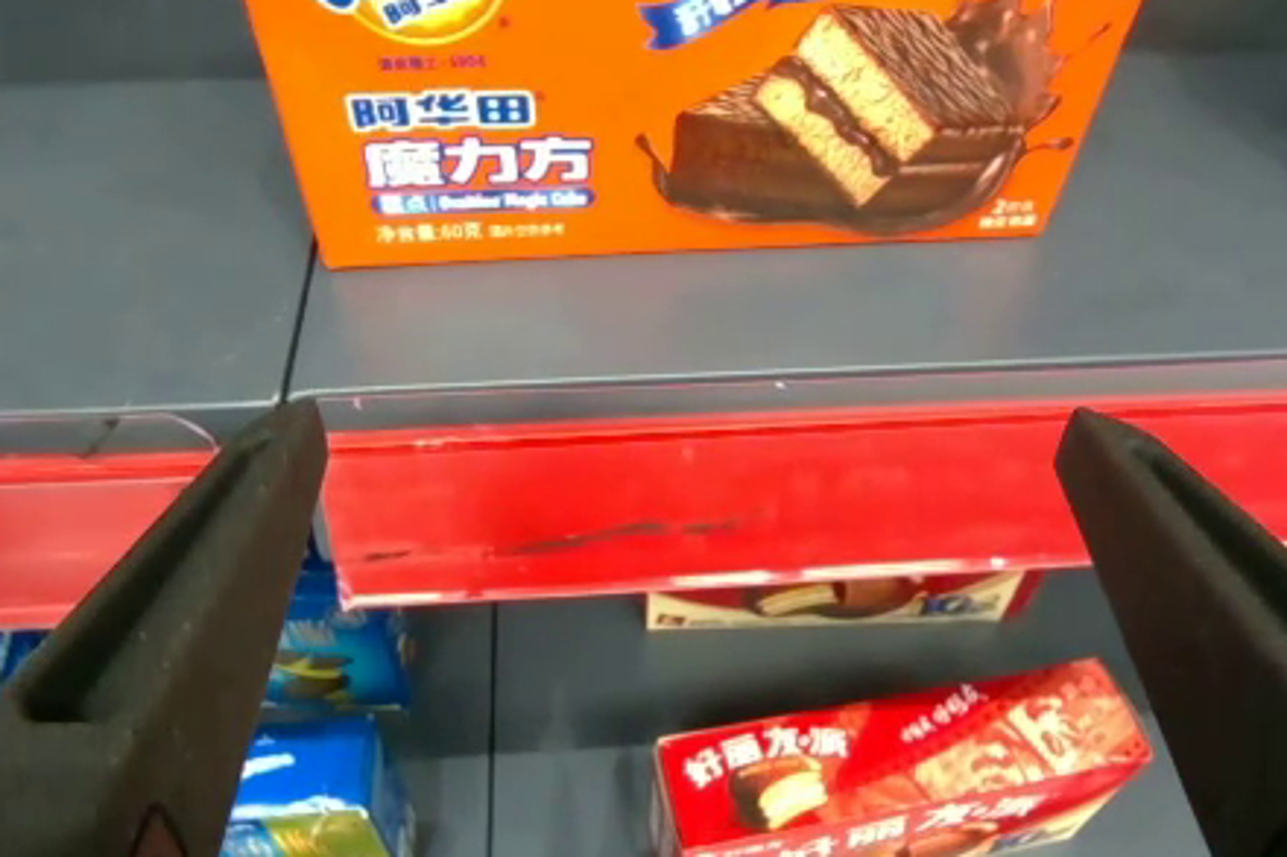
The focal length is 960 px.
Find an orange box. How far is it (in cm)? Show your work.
Location: (560, 97)
Edges: (279, 102), (1095, 102)
Size in the image = 1095 - 279 = 816 px
Actual size ≈ 17.1 cm
Depth = focal length * actual size / size in the image = 960 * 17.1 / 816 = 20.1 cm
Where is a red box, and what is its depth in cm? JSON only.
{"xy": [826, 799], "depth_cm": 43.6}
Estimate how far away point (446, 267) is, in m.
0.225
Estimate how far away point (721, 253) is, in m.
0.229
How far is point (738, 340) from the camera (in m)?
0.210
